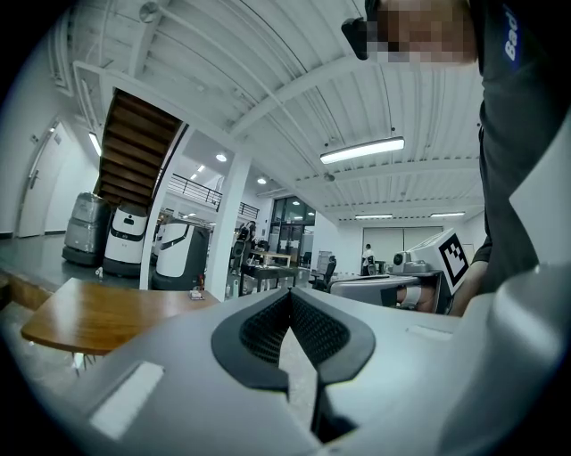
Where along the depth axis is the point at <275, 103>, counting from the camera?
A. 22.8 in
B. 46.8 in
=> B
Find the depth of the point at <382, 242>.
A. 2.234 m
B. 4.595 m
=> B
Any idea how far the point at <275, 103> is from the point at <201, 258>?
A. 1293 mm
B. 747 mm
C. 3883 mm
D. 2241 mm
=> D
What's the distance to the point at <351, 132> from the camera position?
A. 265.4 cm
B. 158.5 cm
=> B
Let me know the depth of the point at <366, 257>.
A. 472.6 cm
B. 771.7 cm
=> A
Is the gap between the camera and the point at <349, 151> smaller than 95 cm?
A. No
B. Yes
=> A
